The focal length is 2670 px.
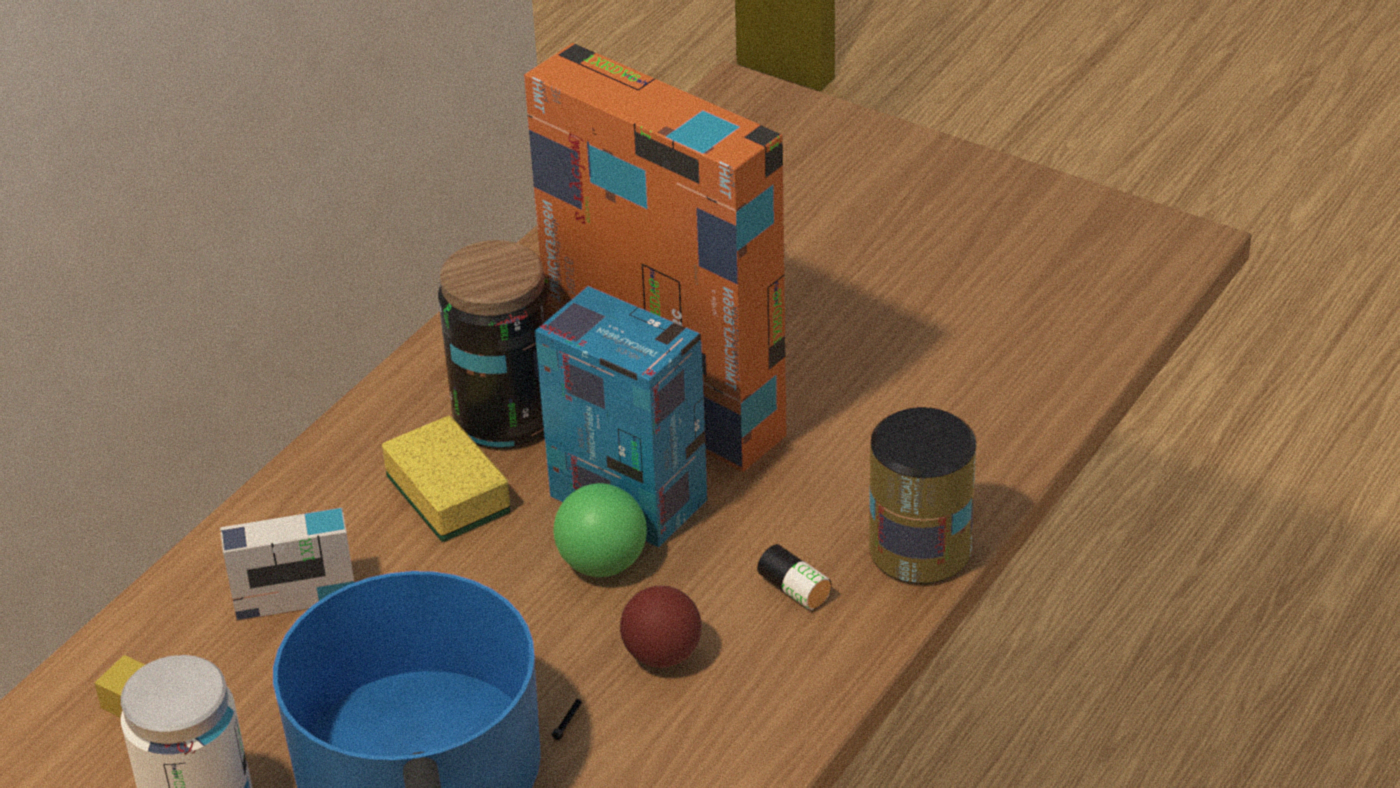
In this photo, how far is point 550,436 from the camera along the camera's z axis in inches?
76.77

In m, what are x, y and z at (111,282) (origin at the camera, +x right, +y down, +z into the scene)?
(-0.476, -0.090, 2.157)

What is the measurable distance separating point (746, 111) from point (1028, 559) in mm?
1070

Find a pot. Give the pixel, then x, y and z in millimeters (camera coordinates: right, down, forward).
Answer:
[410,687], at (-200, 203, 1842)

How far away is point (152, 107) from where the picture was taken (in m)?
2.128

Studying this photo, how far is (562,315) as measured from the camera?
6.238 ft

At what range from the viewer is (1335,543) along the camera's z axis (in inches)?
129.08

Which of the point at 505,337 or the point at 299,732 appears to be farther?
the point at 505,337

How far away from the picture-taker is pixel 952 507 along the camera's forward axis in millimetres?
1865

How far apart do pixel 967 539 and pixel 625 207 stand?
13.49 inches

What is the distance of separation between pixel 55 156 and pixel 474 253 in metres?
0.342

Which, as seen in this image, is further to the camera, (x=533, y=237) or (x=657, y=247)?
(x=533, y=237)

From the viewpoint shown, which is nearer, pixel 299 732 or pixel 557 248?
pixel 299 732

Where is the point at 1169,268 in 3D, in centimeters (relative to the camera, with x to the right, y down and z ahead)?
(38.4, -10.3, 218.3)

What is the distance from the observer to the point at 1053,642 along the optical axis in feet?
10.381

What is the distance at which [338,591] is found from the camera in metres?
1.786

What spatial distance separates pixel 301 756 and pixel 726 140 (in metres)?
0.512

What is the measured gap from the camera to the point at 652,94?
1.900 meters
